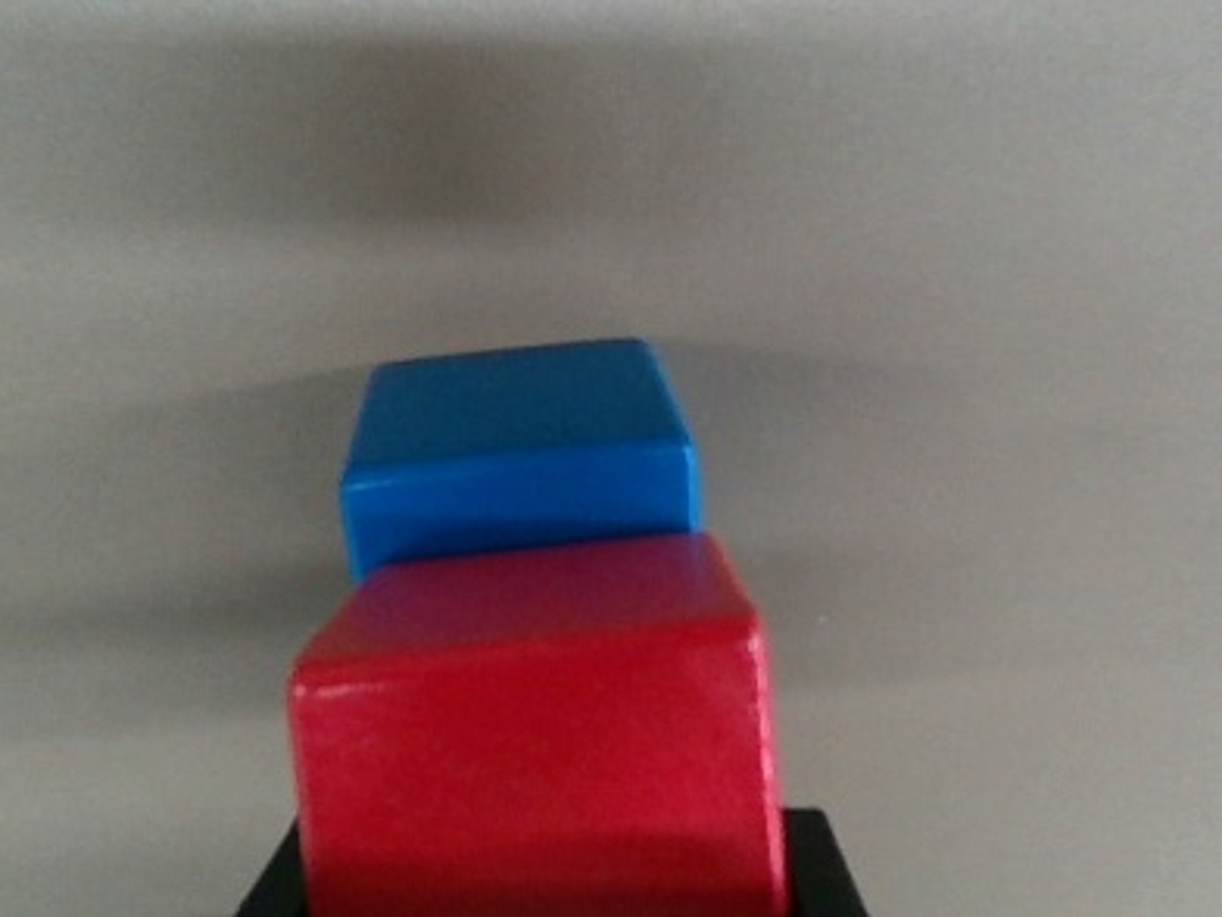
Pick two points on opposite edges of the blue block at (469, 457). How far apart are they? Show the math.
Real span: about 4.8 cm
Edges: (345, 475), (687, 426)
Span in pixels = sqrt((687 - 345)^2 + (475 - 426)^2) = 345 px
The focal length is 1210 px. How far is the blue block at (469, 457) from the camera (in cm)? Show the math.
Distance = focal length * real span / span in pixels = 1210 * 4.8 / 345 = 16.8 cm
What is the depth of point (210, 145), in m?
0.190
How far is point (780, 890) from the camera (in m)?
0.129
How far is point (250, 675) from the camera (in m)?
0.224
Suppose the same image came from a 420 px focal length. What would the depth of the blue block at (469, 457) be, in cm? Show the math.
Distance = focal length * real span / span in pixels = 420 * 4.8 / 345 = 5.8 cm
